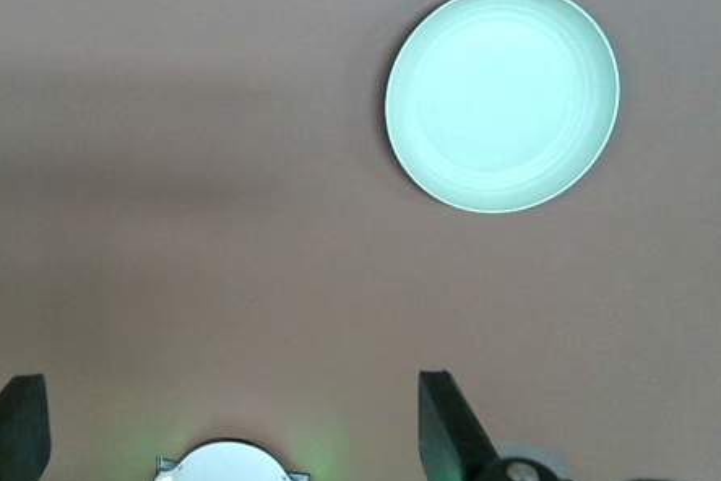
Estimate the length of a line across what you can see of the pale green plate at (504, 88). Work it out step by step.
True span ≈ 22.3 cm
Opposite edges: (387, 99), (617, 99)
Span in the image = 617 - 387 = 230 px
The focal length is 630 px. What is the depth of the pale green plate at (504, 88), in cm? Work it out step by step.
Distance = focal length × true span / span in the image = 630 × 22.3 / 230 = 61.1 cm
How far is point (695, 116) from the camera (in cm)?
62.1
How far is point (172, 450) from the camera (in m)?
0.756
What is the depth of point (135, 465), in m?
0.764
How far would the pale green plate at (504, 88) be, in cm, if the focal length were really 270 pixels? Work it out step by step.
Distance = focal length × true span / span in the image = 270 × 22.3 / 230 = 26.2 cm
